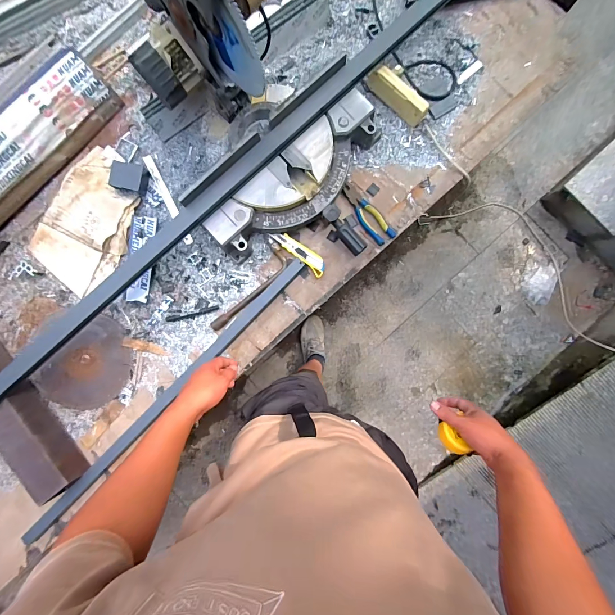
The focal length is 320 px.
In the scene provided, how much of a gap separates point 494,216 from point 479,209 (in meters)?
0.081

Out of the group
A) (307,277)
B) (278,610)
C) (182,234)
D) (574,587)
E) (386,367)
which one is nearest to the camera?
(278,610)

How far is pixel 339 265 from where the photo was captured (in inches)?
31.30

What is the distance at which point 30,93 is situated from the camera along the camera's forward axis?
2.312 feet

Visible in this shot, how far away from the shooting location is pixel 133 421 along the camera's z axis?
77.8cm

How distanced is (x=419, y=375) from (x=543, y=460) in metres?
0.592

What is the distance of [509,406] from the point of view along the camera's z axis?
4.752ft

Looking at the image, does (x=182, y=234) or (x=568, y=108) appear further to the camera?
(x=568, y=108)

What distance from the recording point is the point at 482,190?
1544 mm

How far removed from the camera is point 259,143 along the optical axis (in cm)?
71.1

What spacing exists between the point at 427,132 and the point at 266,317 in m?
0.614

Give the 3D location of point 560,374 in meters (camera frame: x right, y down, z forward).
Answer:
(1.098, 0.291, 1.388)

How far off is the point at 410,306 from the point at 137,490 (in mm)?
1310

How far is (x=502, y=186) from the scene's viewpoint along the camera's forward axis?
155.2 cm

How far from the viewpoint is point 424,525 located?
370mm

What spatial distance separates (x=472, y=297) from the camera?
150.1 centimetres

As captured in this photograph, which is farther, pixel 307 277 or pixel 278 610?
pixel 307 277

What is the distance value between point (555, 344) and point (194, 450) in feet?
5.726

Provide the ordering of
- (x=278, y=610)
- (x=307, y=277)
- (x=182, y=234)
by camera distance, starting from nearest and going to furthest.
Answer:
(x=278, y=610) < (x=182, y=234) < (x=307, y=277)

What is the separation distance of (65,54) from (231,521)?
38.54 inches

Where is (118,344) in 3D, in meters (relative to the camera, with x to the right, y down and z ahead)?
(-0.481, 0.095, 0.814)

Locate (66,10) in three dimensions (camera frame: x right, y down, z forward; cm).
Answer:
(-61.4, -75.5, 81.3)

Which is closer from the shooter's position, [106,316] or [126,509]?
[126,509]
